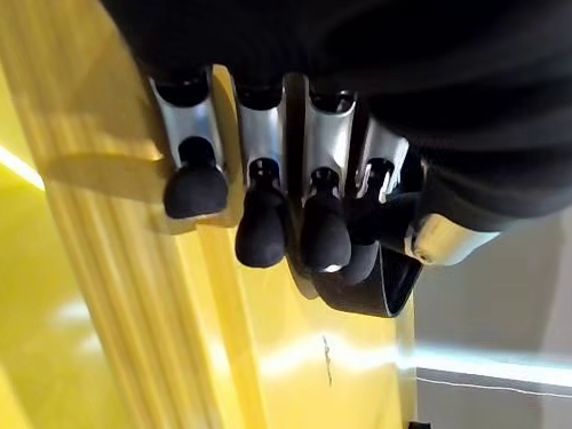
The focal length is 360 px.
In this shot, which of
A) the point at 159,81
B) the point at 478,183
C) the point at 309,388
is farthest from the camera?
the point at 309,388

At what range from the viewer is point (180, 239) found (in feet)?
0.354

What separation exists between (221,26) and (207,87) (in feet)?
0.088

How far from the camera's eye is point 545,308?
0.710 metres

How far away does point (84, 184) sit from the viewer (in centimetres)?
10.7

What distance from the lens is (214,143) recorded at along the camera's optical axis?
0.339 ft

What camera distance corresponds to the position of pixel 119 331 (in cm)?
11.9

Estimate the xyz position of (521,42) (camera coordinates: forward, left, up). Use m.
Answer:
(0.046, -0.030, 0.022)

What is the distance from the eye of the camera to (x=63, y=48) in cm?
10.0

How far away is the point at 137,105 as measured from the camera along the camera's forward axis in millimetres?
99

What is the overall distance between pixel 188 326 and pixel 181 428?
0.138 feet

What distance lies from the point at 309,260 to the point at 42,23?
0.298 ft

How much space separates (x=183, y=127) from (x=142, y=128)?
0.011 metres

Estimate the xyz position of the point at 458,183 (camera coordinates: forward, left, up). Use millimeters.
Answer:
(75, -37, 7)

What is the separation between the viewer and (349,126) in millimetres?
102

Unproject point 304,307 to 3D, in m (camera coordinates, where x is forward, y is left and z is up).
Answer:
(0.193, -0.010, -0.052)

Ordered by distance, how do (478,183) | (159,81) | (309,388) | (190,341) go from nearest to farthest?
(478,183), (159,81), (190,341), (309,388)

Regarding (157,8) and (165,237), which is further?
(165,237)

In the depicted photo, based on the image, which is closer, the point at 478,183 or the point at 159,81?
the point at 478,183

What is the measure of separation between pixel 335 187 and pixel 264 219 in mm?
26

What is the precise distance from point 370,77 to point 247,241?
0.055m

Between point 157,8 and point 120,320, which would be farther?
point 120,320

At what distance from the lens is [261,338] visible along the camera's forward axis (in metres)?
0.145
